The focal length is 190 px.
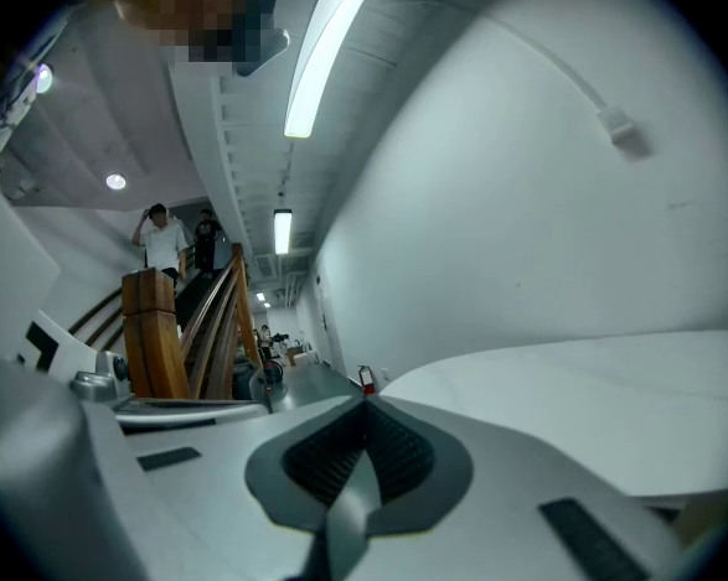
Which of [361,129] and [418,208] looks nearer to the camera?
[418,208]

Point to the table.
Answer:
(589,389)

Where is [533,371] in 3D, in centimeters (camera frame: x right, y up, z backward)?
(43.5, -20.1, -35.2)

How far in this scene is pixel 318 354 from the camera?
449.7cm

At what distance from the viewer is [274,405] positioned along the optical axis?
214.5cm

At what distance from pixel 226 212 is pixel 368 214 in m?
1.581

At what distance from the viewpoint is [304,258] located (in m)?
3.736

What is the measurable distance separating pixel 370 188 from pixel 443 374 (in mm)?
1382

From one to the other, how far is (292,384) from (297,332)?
1.775 m

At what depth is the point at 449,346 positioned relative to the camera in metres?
0.913

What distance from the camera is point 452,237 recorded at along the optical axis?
0.814m

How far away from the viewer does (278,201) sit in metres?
2.113

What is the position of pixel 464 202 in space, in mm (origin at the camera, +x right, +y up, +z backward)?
(435, 389, -720)

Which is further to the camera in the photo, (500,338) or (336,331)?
(336,331)

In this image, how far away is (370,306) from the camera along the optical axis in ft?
5.485

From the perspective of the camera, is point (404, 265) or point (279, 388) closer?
point (404, 265)

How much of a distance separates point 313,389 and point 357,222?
243.5 centimetres

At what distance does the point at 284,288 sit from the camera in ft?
13.706
